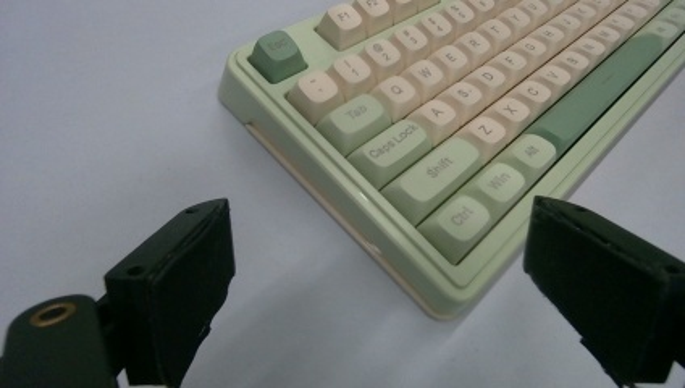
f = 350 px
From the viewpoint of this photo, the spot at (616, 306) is 2.6 inches away.
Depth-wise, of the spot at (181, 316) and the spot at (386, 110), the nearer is the spot at (181, 316).
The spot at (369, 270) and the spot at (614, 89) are 5.8 inches apart.
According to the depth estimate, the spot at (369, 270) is 5.5 inches from the camera.
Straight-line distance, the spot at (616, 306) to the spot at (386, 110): 4.1 inches.
